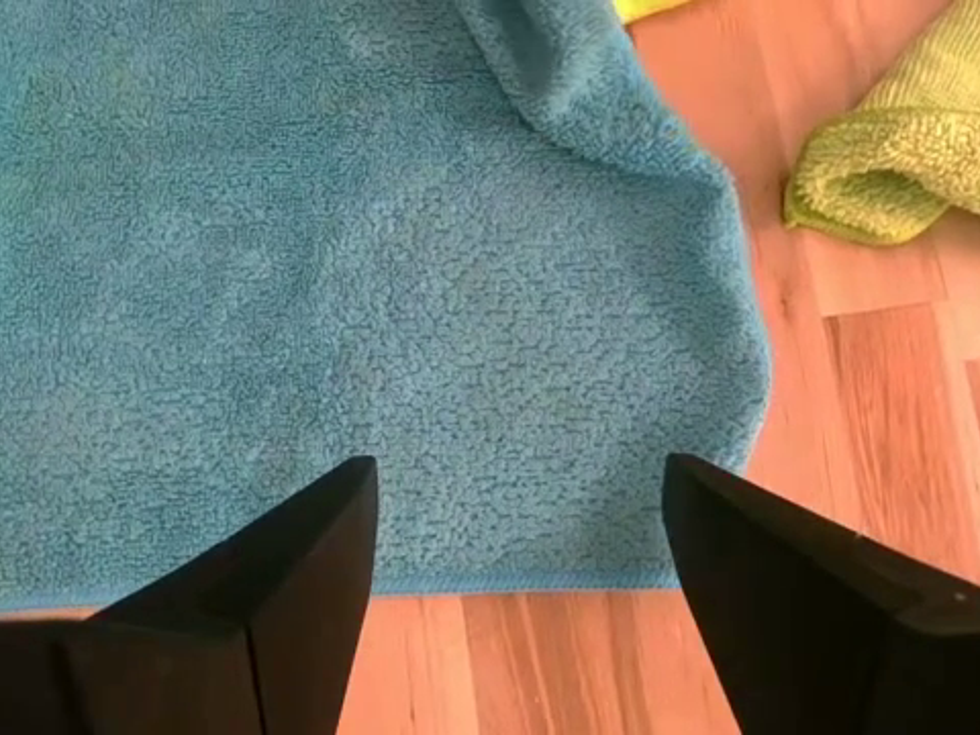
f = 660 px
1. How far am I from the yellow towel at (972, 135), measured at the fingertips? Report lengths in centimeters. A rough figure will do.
The gap is 18 centimeters.
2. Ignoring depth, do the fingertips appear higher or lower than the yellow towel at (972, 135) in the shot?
In the shot, the fingertips appear lower than the yellow towel at (972, 135).
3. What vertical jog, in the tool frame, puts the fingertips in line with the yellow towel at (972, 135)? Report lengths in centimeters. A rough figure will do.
It's 5 centimeters up in the gripper's frame.
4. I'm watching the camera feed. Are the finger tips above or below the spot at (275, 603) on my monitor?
In the image, the finger tips are above the spot at (275, 603).
